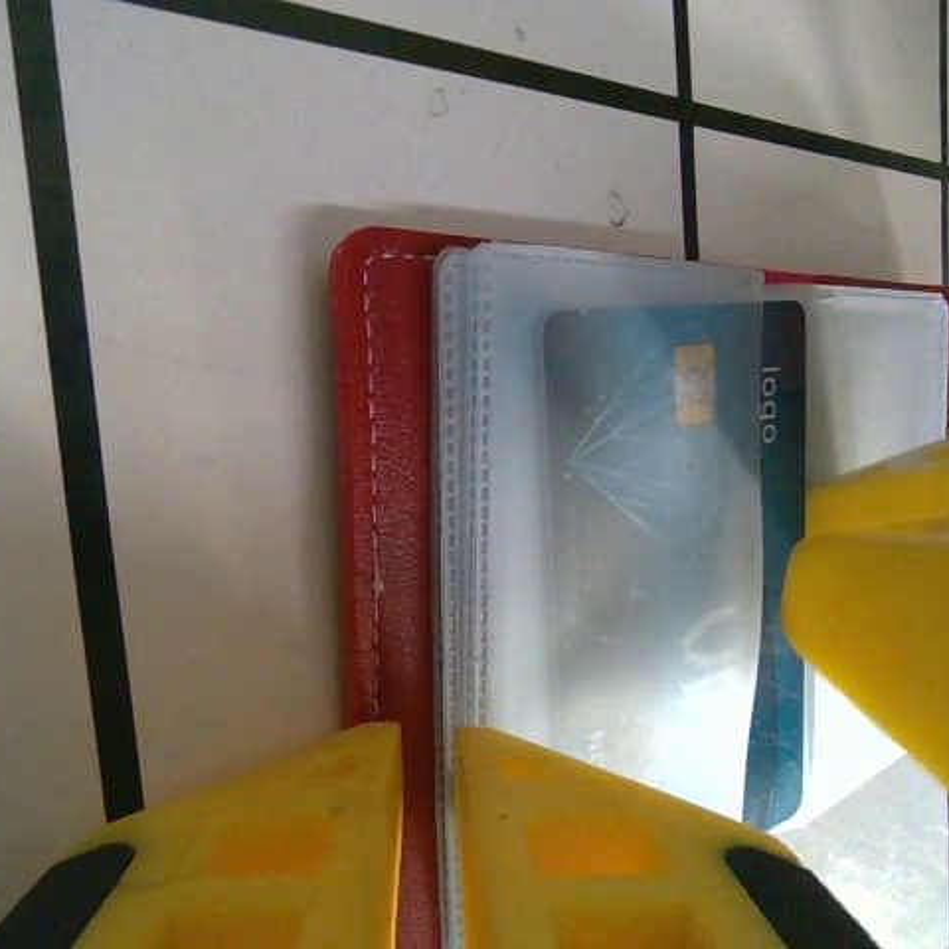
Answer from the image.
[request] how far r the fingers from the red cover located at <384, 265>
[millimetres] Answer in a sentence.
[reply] Right now, the red cover located at <384, 265> is 59 millimetres from the gripper tips.
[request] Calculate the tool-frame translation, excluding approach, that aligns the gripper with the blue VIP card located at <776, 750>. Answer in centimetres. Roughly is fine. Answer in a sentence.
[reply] The sideways and vertical offset from the gripper's axis to the blue VIP card located at <776, 750> is 6 centimetres to the right and 2 centimetres down.
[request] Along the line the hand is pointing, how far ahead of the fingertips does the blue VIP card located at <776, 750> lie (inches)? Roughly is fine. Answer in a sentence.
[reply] The forward offset of the blue VIP card located at <776, 750> from the gripper's fingertips along the tool axis is 1 inch.
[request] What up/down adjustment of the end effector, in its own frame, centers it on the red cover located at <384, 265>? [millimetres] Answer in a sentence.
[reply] The up/down offset of the red cover located at <384, 265> from the tool axis, in gripper coordinates, is 55 millimetres up.
